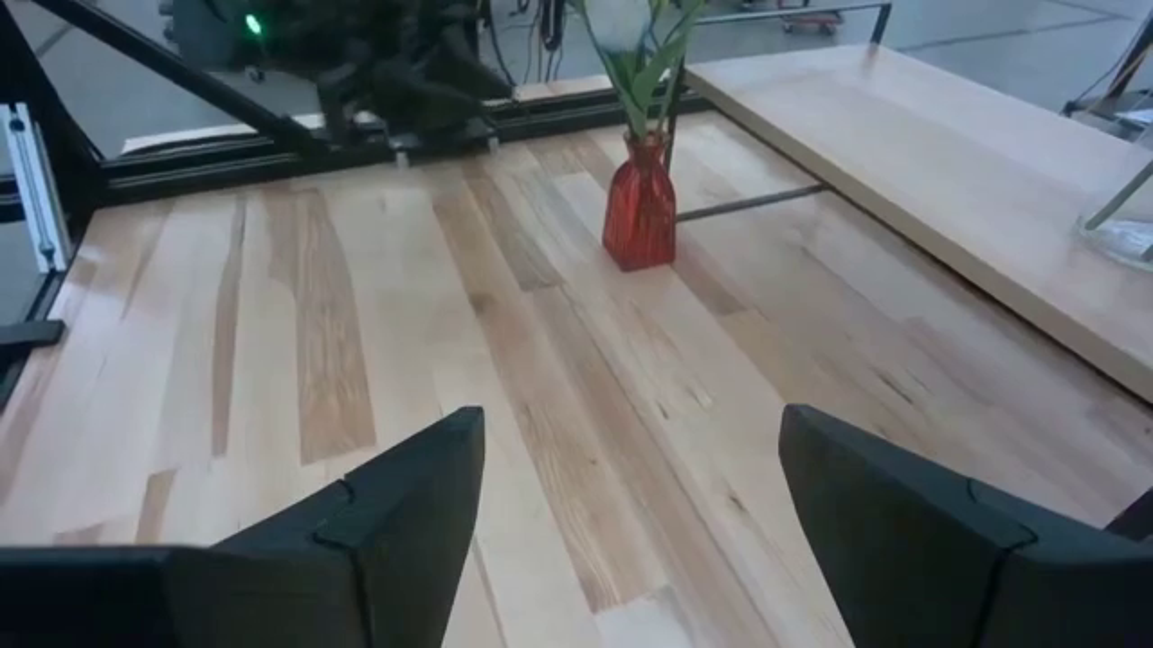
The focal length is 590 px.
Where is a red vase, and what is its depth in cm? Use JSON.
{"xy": [638, 240], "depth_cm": 49.4}
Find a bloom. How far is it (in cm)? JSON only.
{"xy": [609, 29], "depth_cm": 33.6}
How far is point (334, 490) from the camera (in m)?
0.071
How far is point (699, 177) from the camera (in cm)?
63.7
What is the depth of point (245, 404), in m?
0.394
